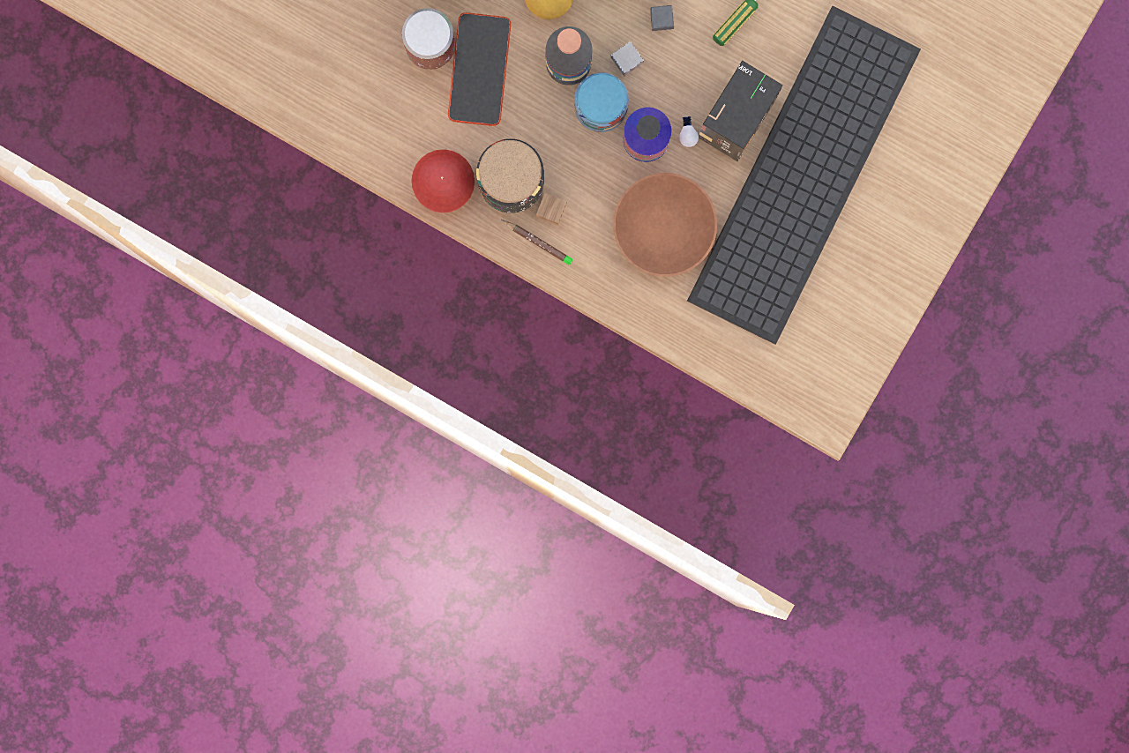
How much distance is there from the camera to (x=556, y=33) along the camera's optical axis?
520.0 cm

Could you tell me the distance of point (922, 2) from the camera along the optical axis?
5353 mm

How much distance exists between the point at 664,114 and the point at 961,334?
96.9cm

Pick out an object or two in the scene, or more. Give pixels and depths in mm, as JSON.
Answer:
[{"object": "keyboard", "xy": [803, 175], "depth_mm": 5328}, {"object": "jar", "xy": [510, 175], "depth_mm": 5210}]

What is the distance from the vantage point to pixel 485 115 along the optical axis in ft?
17.509

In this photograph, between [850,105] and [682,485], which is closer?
[850,105]

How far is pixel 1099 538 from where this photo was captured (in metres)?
6.034

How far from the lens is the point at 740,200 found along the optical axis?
209.72 inches

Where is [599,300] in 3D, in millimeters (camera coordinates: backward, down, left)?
(-5335, -100, -46)

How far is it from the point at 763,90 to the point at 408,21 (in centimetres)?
46.6

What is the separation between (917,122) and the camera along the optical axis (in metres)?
5.346

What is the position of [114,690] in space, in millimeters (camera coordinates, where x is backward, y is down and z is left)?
(-6021, 466, 668)

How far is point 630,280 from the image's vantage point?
533.6cm

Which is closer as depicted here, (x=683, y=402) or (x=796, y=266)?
(x=796, y=266)

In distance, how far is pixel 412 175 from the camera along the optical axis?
5296 mm

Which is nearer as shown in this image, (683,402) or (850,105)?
(850,105)

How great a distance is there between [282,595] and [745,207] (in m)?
1.107

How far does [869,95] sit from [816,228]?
189mm
